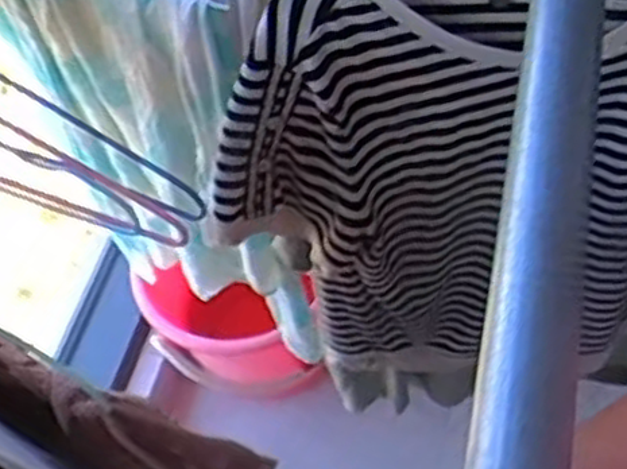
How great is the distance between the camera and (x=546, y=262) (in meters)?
0.24

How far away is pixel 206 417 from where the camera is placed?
1.47m

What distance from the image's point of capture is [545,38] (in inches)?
11.42

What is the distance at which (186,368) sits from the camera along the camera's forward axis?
4.611 feet

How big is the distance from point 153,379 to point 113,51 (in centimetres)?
70.2

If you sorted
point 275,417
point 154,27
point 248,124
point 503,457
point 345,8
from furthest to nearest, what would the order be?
1. point 275,417
2. point 154,27
3. point 248,124
4. point 345,8
5. point 503,457

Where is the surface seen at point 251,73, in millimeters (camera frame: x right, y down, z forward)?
(-42, -110, 605)

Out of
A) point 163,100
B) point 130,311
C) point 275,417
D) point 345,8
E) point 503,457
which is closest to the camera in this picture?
point 503,457

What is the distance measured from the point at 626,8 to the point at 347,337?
486mm

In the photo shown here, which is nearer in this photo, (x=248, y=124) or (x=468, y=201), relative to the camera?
(x=248, y=124)

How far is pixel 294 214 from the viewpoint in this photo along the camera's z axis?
74.5cm

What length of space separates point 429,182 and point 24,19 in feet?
1.45

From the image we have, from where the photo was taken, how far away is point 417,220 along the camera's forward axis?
2.459 feet

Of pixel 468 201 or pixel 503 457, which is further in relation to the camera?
pixel 468 201

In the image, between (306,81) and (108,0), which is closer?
(306,81)

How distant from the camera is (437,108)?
0.63 meters

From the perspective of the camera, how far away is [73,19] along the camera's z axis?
822 millimetres

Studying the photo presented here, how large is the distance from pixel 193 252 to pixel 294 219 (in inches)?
12.79

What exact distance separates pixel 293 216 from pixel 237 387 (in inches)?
29.79

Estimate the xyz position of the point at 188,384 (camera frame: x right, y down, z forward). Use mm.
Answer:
(-198, 237, 1441)

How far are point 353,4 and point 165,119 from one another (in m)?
0.36

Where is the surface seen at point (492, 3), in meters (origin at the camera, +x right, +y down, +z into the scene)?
(0.118, -0.152, 0.570)

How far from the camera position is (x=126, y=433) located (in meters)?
0.52
